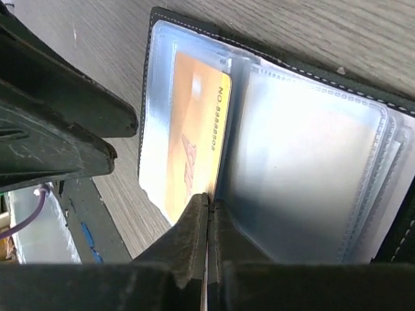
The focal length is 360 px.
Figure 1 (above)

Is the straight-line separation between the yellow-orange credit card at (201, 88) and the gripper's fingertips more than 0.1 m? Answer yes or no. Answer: No
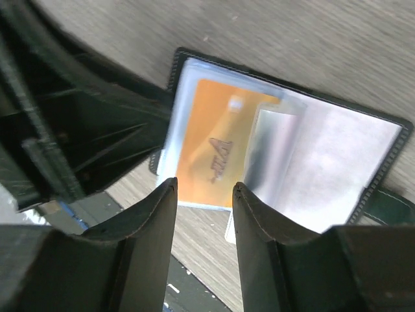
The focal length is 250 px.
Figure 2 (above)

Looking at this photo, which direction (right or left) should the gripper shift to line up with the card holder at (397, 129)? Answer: right
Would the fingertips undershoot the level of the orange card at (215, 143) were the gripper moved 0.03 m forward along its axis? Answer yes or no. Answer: No
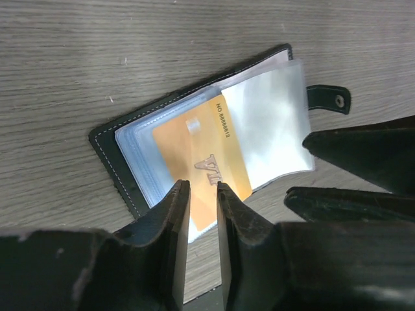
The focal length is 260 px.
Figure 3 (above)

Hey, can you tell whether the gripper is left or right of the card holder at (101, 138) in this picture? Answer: right
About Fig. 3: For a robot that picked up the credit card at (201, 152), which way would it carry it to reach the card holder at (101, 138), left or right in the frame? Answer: left
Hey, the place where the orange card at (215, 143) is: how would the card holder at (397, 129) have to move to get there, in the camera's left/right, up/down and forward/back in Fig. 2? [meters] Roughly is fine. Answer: 0.10 left, 0.01 down, 0.00 forward
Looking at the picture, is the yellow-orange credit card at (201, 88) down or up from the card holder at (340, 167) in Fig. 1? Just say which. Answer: up
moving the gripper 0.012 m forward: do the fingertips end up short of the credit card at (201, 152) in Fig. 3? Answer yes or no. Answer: Yes
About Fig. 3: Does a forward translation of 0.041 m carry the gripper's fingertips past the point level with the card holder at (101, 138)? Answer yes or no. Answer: Yes
